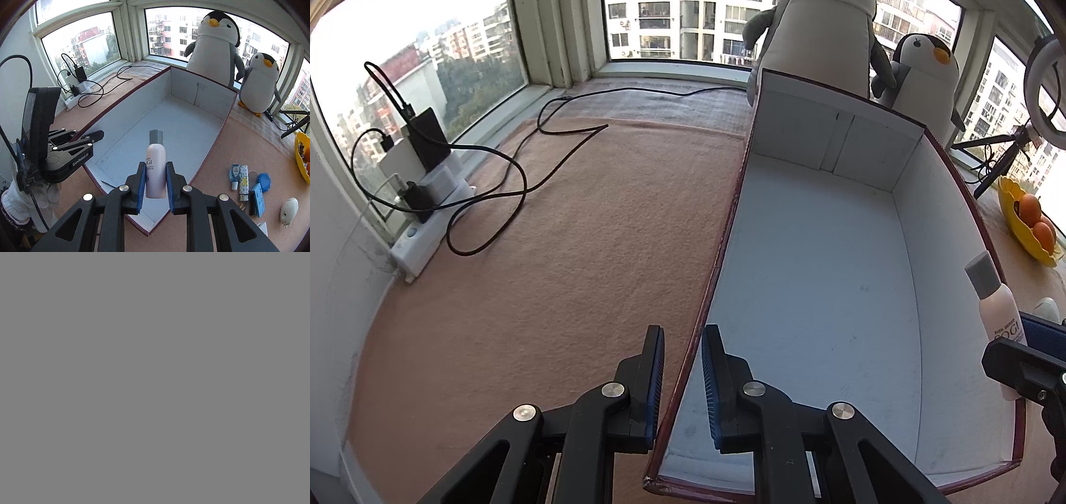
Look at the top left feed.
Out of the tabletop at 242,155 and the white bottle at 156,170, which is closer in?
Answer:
The white bottle
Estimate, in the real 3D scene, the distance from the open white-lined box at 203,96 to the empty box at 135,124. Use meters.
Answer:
Around 0.196 meters
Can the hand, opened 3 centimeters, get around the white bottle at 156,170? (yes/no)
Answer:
Yes
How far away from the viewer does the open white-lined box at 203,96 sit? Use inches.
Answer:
Around 11.4 inches
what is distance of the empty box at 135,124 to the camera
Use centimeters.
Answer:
Around 30.4 centimeters
